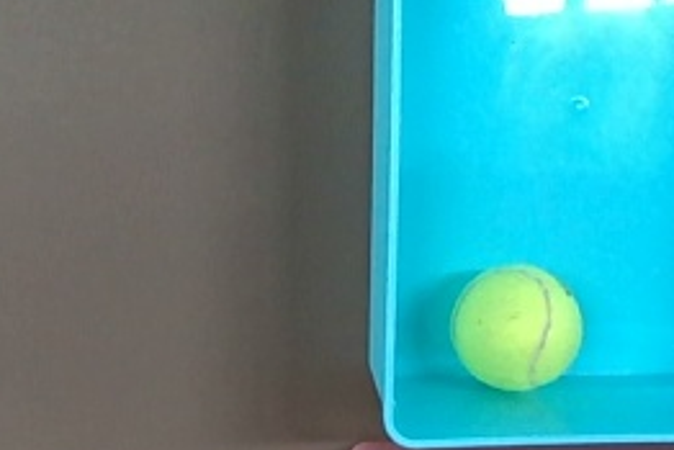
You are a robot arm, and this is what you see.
3cm wide hole, the tennis ball pass or not
Write 1 for yes and 0 for no. Answer: 0
